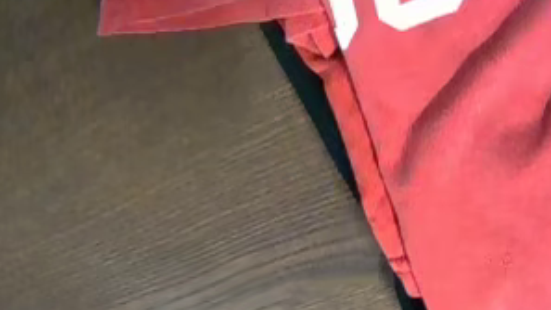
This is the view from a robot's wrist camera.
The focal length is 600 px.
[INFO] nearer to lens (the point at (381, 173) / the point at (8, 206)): point at (381, 173)
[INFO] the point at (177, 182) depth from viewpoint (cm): 25
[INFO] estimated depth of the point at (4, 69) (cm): 27
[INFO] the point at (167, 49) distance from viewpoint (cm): 25
